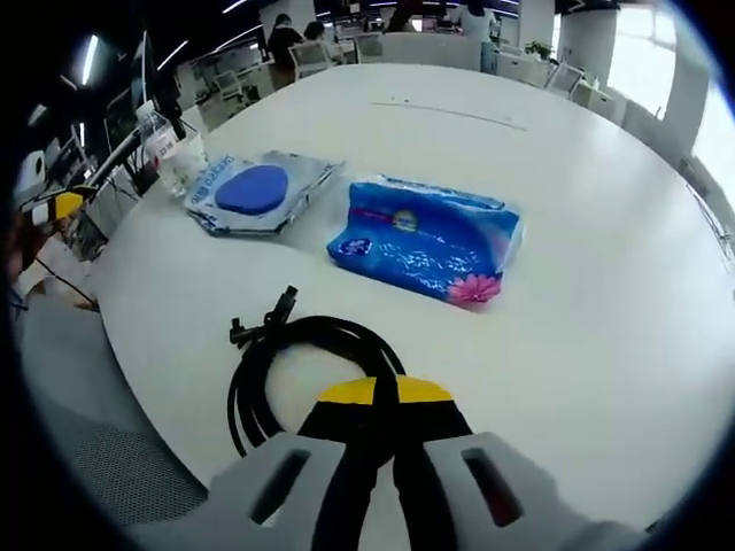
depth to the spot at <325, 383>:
13.4 centimetres.
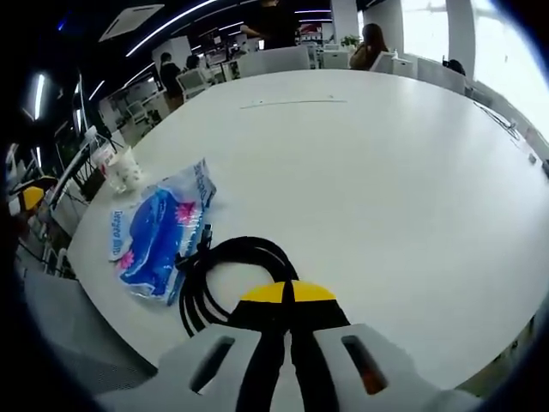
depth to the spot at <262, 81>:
69.1 centimetres.
